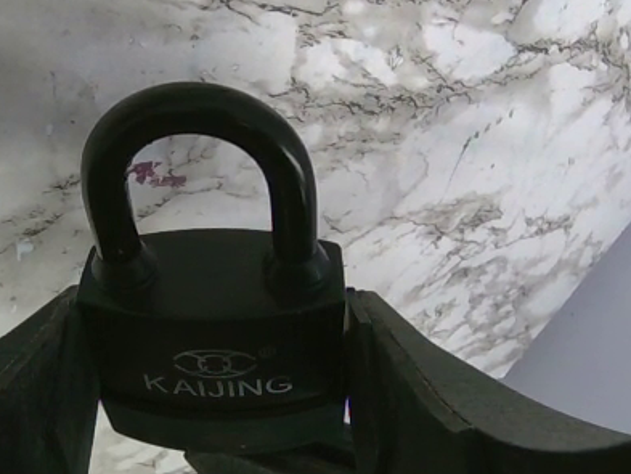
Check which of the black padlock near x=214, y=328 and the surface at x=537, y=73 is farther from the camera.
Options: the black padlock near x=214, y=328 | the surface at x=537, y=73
the surface at x=537, y=73
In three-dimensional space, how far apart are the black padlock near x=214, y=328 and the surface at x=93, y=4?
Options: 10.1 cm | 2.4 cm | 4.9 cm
10.1 cm
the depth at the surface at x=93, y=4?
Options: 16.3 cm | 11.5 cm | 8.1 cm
16.3 cm
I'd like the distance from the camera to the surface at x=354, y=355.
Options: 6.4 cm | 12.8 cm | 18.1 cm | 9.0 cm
12.8 cm
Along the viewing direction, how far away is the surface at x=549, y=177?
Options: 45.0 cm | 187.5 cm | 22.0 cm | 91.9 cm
45.0 cm
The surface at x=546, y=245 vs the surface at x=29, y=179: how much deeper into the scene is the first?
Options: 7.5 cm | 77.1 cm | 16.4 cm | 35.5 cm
35.5 cm
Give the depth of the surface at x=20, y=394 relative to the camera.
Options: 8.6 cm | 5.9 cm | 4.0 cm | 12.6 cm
8.6 cm
